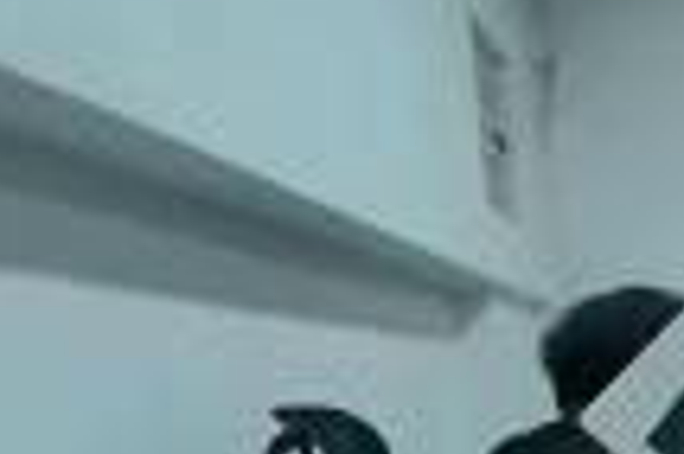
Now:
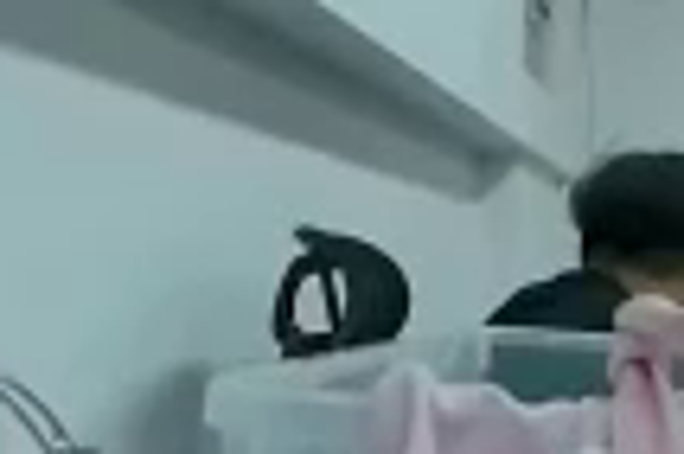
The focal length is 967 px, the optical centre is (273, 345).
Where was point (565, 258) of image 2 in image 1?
[541, 408]
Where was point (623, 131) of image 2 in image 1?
[589, 258]
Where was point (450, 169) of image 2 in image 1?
[425, 314]
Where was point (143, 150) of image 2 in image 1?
[114, 346]
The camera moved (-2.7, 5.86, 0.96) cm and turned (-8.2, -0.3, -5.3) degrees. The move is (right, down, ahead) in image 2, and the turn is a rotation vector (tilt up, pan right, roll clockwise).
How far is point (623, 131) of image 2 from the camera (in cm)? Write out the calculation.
Match in image 1: (589, 258)
Lens distortion: too large to triangulate
Estimated depth: about 317.1 cm
